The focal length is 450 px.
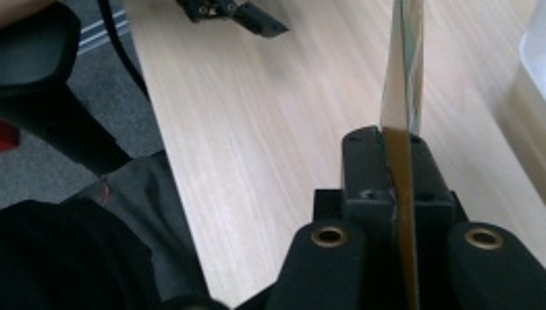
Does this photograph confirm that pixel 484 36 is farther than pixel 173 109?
No

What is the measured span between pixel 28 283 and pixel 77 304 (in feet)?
0.140

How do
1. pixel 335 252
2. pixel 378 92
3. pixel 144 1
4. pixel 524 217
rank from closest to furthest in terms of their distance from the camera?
1. pixel 335 252
2. pixel 524 217
3. pixel 378 92
4. pixel 144 1

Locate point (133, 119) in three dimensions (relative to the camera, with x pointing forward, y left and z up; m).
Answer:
(1.234, 0.357, 0.094)

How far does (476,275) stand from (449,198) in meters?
0.020

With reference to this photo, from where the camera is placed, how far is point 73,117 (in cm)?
56.1

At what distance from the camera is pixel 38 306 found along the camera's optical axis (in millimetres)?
390

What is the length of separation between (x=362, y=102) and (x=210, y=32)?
16.4 cm

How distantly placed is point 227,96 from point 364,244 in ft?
1.127

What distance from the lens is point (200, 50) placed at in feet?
1.402

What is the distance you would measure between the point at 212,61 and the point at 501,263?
0.381 meters

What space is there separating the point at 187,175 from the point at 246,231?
2.85 inches

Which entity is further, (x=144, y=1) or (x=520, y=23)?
(x=144, y=1)

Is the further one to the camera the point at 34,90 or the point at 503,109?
the point at 34,90

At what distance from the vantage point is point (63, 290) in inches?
16.43

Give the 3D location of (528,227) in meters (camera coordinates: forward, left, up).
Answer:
(0.297, -0.178, -0.051)

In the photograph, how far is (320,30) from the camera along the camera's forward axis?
39.5 centimetres

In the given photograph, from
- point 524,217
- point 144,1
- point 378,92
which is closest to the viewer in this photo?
point 524,217

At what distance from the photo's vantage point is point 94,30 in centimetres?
137.5

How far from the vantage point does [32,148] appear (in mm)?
1271

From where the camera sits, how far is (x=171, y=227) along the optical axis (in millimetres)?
473

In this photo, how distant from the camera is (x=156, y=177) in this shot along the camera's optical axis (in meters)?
0.500

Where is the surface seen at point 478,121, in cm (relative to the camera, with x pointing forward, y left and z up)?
(32.9, -15.8, 2.5)
